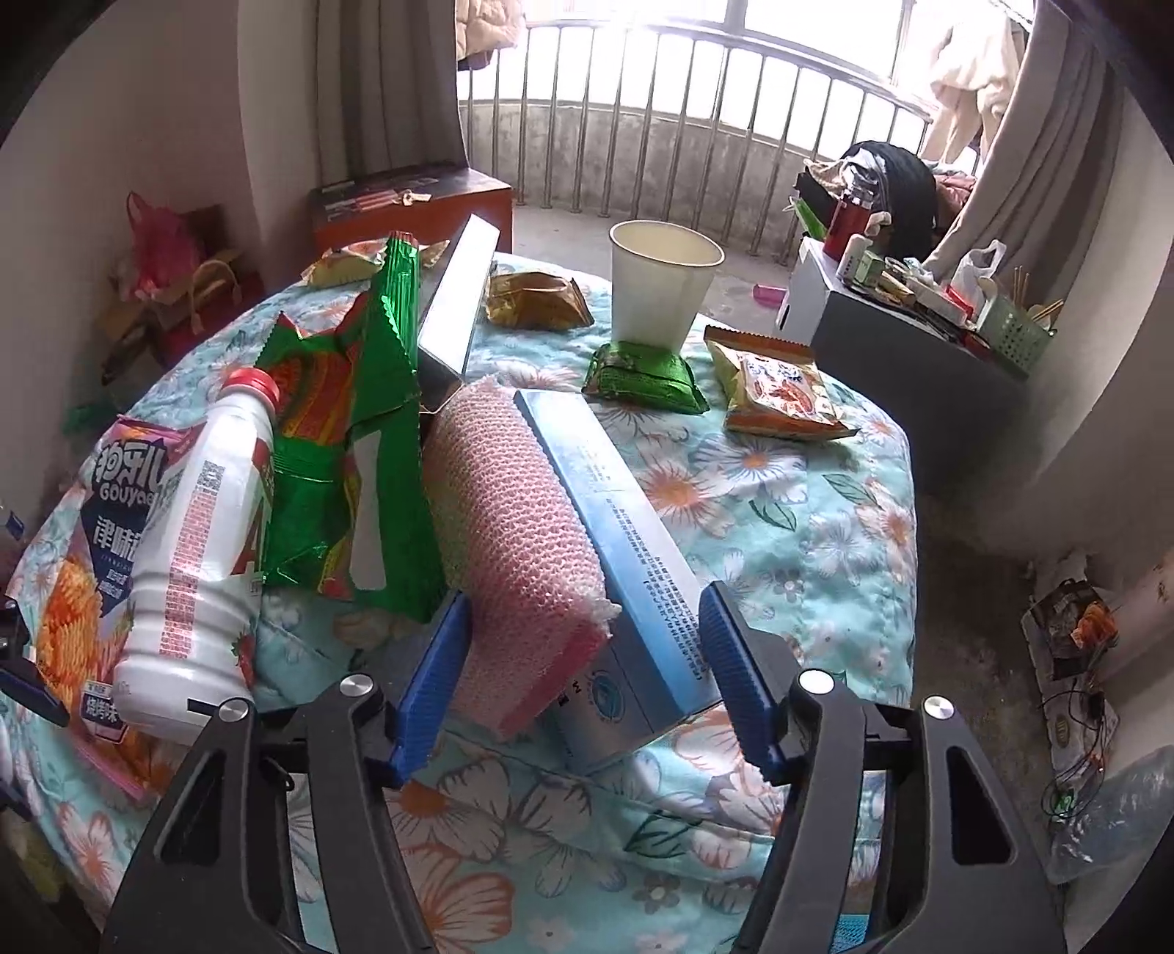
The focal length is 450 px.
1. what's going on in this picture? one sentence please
a gripper is reaching over a table with a floral cloth, which holds snack packets, a bottle, a paper cup, a pink mesh sponge and some boxes, in a room with a railing and a bright window behind.
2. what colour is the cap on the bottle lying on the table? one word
red
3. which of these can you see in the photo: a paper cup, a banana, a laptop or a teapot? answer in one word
cup
